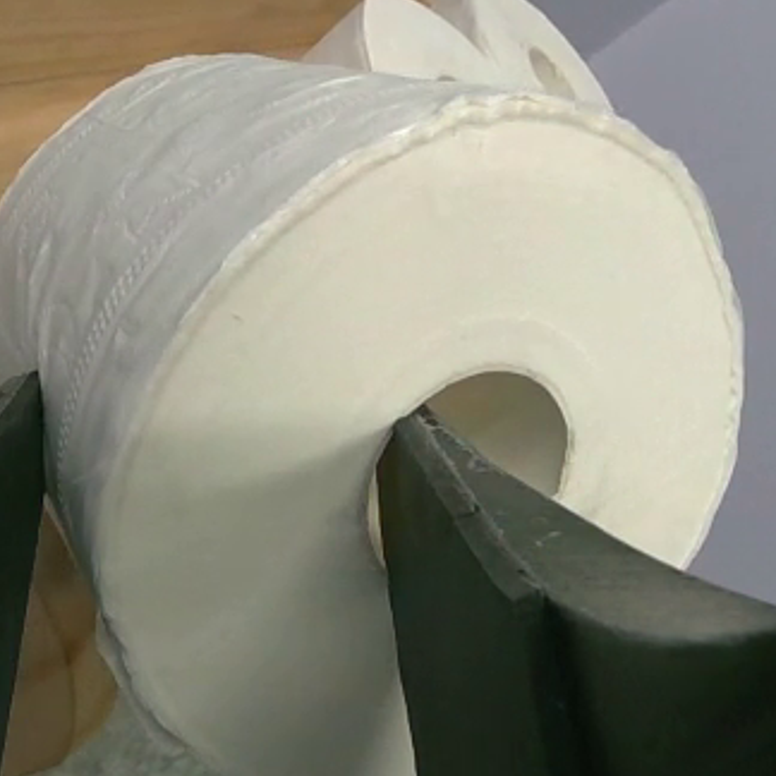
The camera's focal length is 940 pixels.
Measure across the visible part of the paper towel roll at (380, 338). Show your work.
Actual size: about 9.6 cm
Edge pixels: (95, 586), (627, 125)
Size in the image = sqrt((627 - 95)^2 + (586 - 125)^2) = 704 px
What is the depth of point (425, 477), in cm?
10.8
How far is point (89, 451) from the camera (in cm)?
12.1
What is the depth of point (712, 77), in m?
0.862
